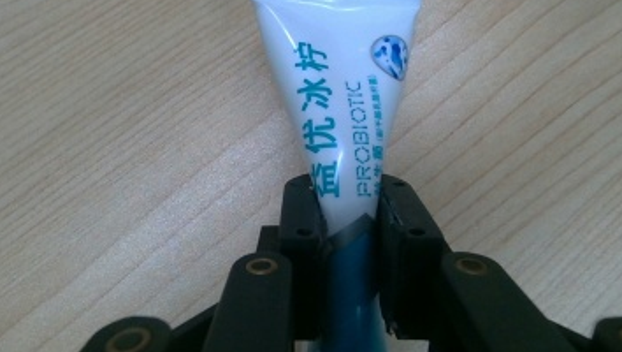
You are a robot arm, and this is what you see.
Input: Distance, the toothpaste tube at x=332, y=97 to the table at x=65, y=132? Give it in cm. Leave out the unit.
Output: 9.1
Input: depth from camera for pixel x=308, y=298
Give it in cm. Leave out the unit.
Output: 7.9
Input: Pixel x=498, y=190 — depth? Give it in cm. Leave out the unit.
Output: 12.0
